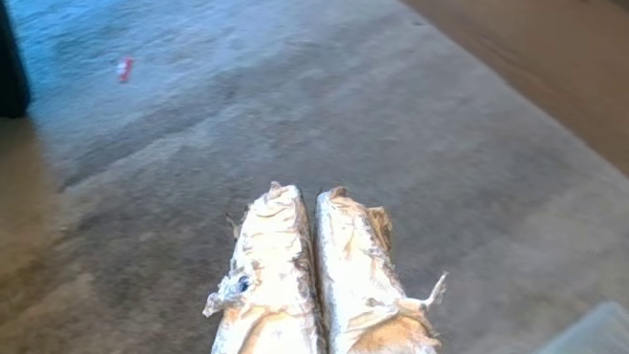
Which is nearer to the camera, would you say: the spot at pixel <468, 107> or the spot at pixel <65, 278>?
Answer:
The spot at pixel <65, 278> is nearer.
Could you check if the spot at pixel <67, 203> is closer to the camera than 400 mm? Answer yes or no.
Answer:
no
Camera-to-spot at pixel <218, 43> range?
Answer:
Roughly 1146 mm from the viewpoint.
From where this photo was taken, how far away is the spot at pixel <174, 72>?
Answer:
Looks like 1095 mm.
